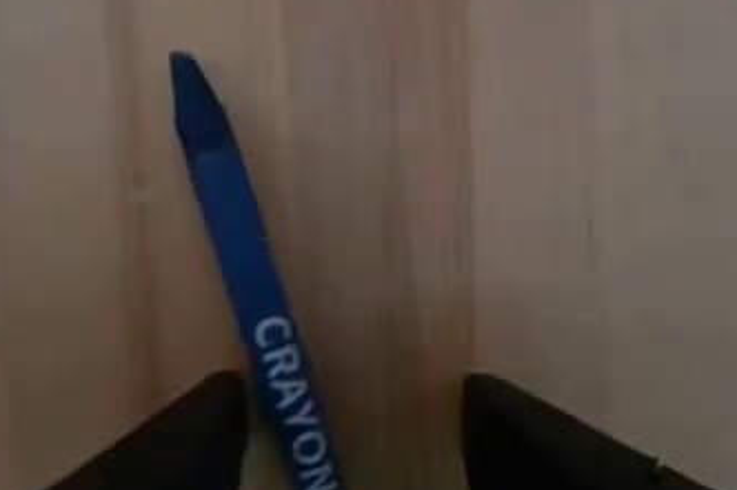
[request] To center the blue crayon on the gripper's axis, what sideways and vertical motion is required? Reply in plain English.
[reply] Shift 1.5 centimeters left and 1.6 centimeters up.
